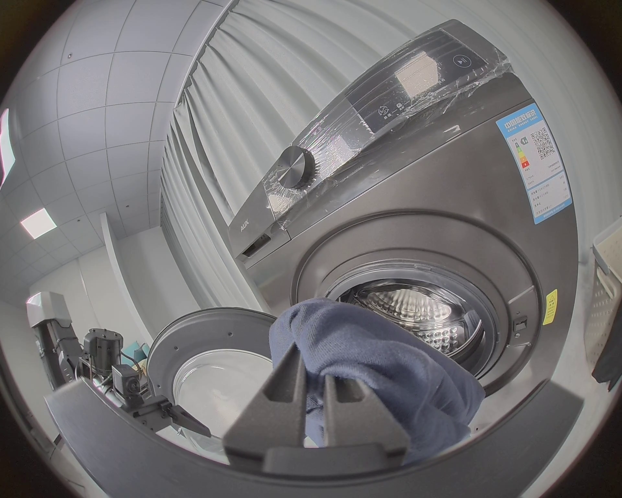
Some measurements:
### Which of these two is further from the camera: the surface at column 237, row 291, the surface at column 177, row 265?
the surface at column 177, row 265

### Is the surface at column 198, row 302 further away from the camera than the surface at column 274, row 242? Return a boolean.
true

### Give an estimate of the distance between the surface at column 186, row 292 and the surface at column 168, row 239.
1.32 m

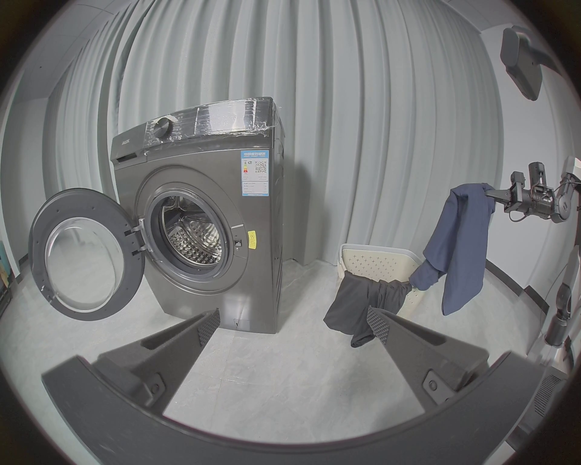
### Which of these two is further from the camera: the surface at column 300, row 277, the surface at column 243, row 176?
the surface at column 300, row 277

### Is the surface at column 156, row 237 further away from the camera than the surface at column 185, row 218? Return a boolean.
false

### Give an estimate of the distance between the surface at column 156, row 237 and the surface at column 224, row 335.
0.50 m

